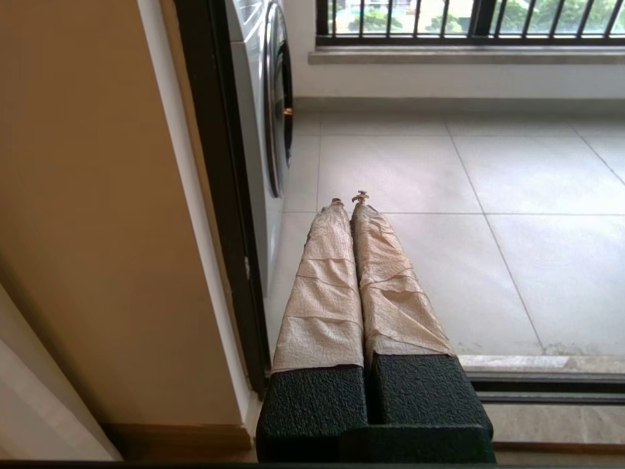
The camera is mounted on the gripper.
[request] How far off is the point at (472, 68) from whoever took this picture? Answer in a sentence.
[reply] The camera is 199 cm from the point at (472, 68).
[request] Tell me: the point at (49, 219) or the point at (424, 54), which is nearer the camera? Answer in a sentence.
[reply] The point at (49, 219) is in front.
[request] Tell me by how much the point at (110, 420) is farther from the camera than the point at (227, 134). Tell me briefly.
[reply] Estimated 33 cm.
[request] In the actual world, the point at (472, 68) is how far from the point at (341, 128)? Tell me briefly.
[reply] Estimated: 66 cm.
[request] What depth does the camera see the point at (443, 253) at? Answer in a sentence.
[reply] It's 141 cm away.
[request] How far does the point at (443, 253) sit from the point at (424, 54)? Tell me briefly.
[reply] About 103 cm.
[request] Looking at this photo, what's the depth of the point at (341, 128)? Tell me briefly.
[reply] Maybe 205 cm.
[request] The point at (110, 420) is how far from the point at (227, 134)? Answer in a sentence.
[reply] I get 68 cm.
